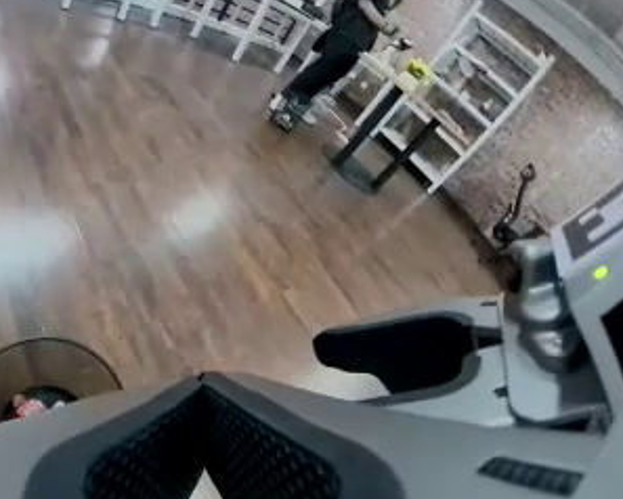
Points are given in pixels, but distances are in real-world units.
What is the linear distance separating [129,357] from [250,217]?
80.0cm

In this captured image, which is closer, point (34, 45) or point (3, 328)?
point (3, 328)

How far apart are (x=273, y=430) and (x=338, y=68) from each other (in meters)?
2.690

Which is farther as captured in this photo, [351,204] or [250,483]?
[351,204]

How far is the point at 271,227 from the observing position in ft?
4.538

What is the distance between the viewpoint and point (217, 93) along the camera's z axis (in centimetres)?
195.3

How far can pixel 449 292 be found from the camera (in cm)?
228.0

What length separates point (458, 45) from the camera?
11.071 feet

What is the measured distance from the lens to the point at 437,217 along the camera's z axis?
3341 mm

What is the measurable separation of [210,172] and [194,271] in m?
0.566

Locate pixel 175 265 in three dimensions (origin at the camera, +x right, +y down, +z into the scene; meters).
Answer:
(-0.417, 0.056, 0.925)

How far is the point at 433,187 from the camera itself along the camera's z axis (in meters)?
3.740

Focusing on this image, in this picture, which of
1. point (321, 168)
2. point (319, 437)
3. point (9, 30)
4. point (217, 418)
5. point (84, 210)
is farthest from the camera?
point (321, 168)

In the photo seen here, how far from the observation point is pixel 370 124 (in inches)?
89.50

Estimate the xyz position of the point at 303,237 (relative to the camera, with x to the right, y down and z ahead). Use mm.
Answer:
(-37, -53, 1495)

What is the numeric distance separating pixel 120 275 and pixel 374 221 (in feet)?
5.586

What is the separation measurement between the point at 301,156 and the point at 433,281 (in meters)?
1.199

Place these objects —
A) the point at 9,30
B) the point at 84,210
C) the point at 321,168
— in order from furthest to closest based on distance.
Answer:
the point at 321,168, the point at 9,30, the point at 84,210

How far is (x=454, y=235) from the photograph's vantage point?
10.844 ft

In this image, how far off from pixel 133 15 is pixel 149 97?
62.45 inches

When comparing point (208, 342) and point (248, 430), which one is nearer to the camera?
point (248, 430)

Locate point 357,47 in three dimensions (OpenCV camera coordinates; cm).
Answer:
(43.8, -151.2, 223.7)

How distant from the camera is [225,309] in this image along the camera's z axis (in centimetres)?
96.5
